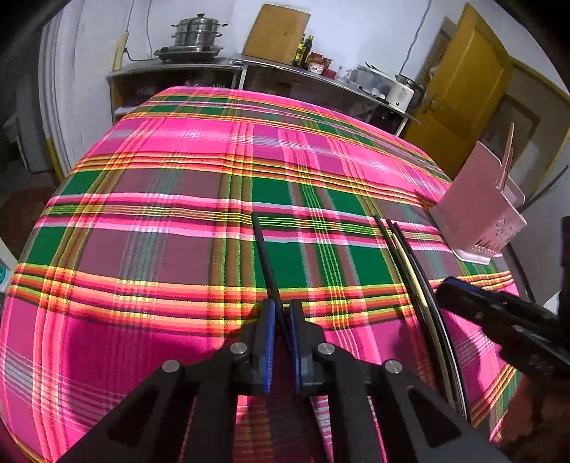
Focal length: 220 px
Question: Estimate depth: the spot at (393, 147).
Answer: 42.9 cm

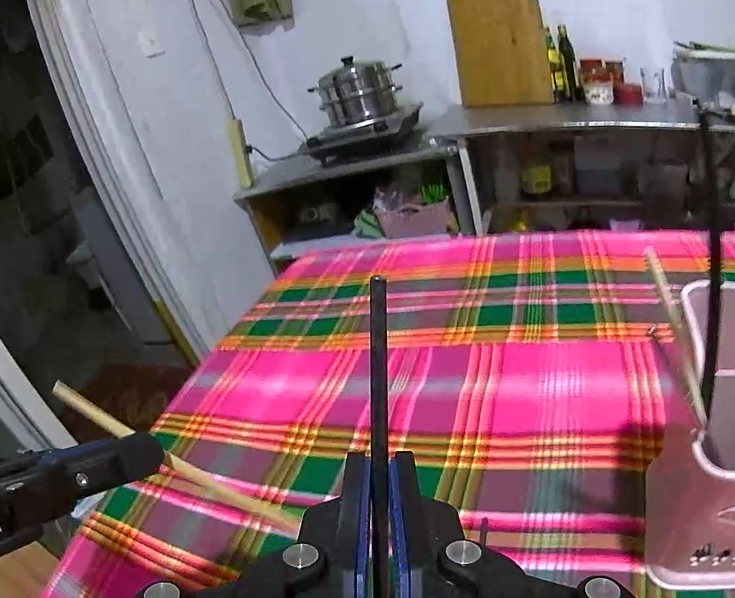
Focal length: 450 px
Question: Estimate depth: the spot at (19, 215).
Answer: 221.9 cm

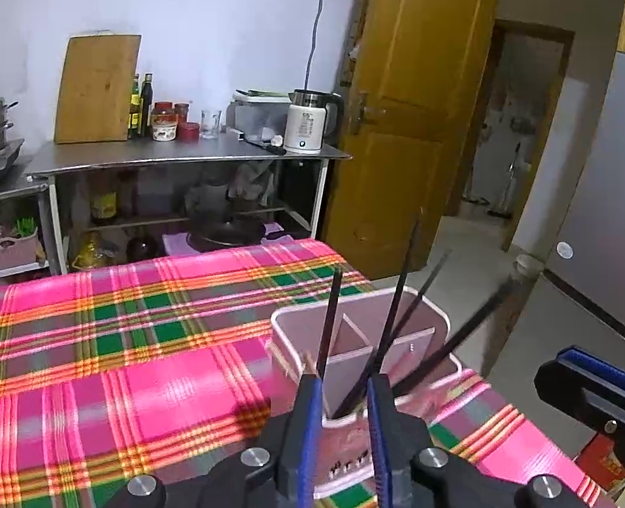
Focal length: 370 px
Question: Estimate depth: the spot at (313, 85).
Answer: 172.8 cm

